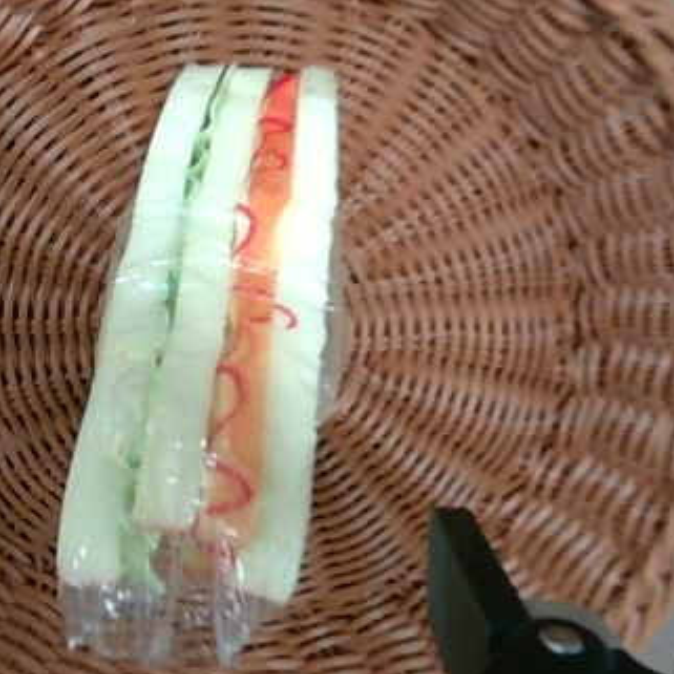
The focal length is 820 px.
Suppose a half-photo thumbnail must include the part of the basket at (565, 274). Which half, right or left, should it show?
right
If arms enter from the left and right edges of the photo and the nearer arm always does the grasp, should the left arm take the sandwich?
yes
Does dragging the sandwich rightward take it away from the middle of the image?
no
